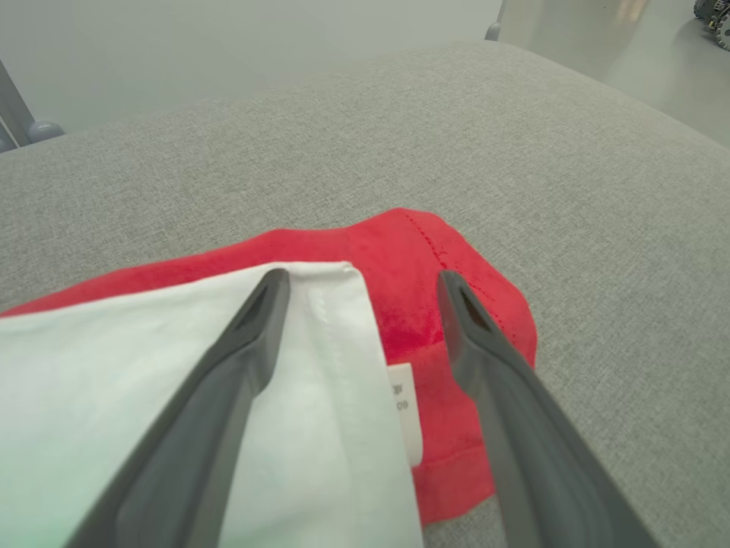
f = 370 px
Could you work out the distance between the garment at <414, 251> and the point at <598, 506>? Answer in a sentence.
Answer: Measured point to point, the garment at <414, 251> and the point at <598, 506> are 10.1 cm apart.
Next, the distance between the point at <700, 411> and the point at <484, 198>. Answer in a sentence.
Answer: distance from the point at <700, 411> to the point at <484, 198> is roughly 15.4 cm
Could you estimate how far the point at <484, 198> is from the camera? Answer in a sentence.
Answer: In this image, the depth of the point at <484, 198> is roughly 24.0 cm.
